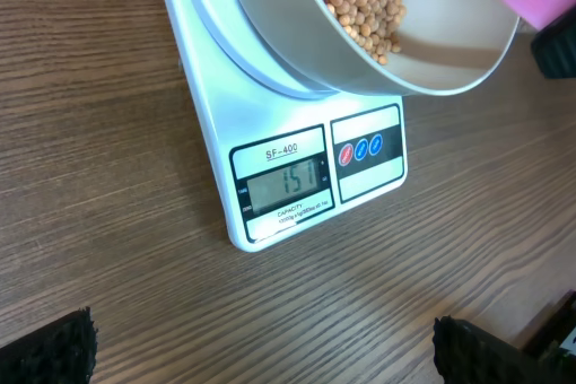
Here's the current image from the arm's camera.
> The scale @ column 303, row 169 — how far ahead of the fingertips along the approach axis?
Approx. 13.6 cm.
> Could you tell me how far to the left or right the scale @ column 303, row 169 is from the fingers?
Right 1.8 cm.
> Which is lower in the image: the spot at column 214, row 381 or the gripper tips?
The spot at column 214, row 381.
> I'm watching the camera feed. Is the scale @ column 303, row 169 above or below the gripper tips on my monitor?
Above.
